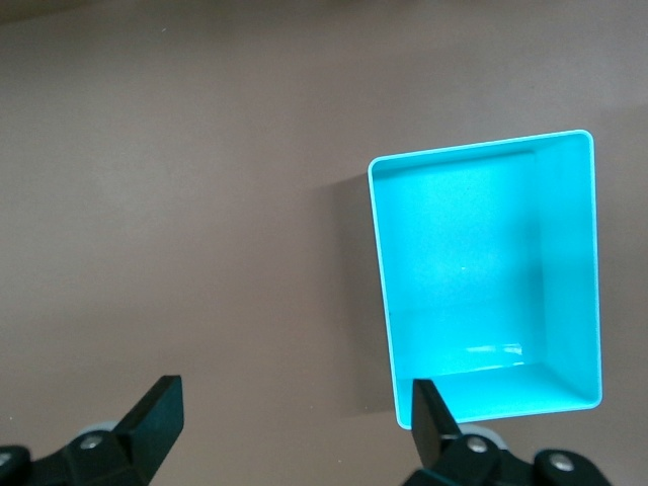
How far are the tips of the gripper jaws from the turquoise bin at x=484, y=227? 44.0 cm.
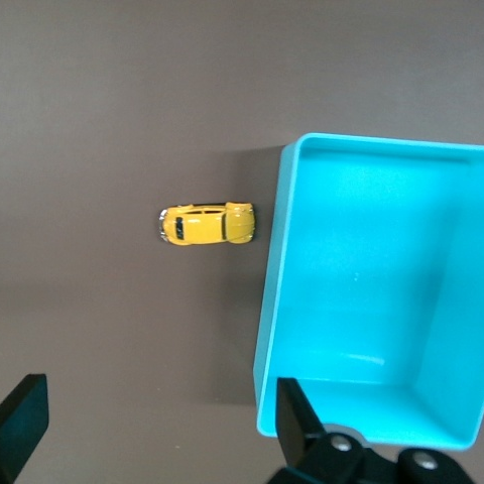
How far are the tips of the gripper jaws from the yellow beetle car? 29.3 cm.
